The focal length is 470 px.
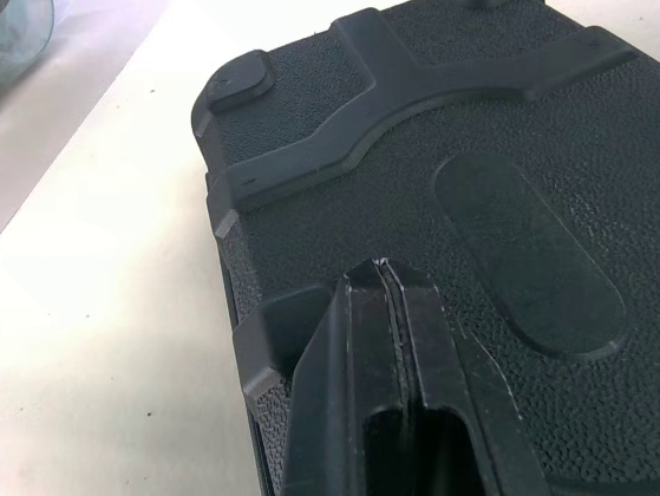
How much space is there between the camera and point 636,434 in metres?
0.080

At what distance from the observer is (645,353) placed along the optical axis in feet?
0.291

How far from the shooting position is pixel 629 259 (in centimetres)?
9.9

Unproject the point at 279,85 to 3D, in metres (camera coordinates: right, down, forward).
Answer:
(-0.018, -0.057, 0.165)

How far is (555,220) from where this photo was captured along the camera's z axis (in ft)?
0.356

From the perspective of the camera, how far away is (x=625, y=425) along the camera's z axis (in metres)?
0.082

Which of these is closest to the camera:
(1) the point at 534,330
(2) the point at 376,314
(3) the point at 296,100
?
(2) the point at 376,314

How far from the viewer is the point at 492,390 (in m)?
0.063

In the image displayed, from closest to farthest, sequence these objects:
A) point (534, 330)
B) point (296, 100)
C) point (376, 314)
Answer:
point (376, 314)
point (534, 330)
point (296, 100)

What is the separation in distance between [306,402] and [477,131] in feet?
0.316

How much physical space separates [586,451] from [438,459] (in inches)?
1.40

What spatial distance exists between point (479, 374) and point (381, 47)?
130 millimetres

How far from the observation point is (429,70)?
0.148 m

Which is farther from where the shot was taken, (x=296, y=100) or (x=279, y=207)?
(x=296, y=100)

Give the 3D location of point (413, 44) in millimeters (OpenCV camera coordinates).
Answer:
(29, -70, 159)

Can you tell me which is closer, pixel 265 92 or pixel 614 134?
pixel 614 134

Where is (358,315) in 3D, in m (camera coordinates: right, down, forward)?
(0.004, 0.010, 0.071)

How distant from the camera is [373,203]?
12.1 cm

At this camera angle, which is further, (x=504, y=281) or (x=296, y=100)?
(x=296, y=100)

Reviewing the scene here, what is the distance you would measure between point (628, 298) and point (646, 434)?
28 millimetres

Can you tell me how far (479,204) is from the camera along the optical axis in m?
0.115

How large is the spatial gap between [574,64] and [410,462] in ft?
0.418
